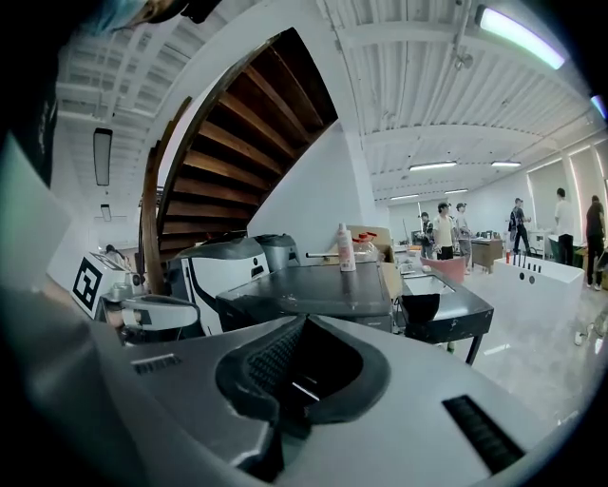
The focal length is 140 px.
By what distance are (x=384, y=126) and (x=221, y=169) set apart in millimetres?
2433

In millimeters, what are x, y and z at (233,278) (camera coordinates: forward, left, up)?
(755, 417, -192)

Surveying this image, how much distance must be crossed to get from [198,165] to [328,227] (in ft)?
5.06

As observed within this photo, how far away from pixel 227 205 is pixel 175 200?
68.1cm

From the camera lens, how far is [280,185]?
191.0cm

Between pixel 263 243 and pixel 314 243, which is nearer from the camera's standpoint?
pixel 263 243

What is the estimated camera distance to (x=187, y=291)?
0.72 meters

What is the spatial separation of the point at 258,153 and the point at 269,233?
3.529 ft

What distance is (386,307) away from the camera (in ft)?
0.89

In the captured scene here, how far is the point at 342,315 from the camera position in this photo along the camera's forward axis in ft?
0.93

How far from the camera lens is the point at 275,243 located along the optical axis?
56.74 inches

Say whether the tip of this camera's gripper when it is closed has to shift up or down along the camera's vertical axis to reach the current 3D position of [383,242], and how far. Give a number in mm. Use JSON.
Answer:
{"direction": "up", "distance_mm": 78}

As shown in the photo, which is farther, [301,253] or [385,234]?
[301,253]

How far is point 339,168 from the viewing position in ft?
5.46

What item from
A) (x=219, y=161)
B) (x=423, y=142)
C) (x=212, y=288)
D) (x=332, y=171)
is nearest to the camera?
(x=212, y=288)

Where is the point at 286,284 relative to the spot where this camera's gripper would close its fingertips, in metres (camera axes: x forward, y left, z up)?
(0.462, 0.075, -0.111)

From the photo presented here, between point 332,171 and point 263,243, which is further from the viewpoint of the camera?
point 332,171

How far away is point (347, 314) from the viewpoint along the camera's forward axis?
0.28 metres

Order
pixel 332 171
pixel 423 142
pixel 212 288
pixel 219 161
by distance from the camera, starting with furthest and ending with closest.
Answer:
pixel 423 142
pixel 332 171
pixel 219 161
pixel 212 288

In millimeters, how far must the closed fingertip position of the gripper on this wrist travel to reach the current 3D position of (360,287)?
370

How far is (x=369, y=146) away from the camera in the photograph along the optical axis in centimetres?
202.4

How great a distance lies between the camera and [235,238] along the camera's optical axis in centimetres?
89.0

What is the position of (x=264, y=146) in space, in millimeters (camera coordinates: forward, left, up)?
(1428, 481, 1118)

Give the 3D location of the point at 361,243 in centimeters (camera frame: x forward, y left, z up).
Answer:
(101.2, -40.1, 1.1)

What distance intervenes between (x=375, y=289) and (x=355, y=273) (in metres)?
0.20

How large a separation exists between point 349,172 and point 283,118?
0.97 meters

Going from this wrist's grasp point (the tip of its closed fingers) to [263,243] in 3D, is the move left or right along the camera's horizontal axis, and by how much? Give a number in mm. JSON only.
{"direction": "left", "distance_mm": 425}
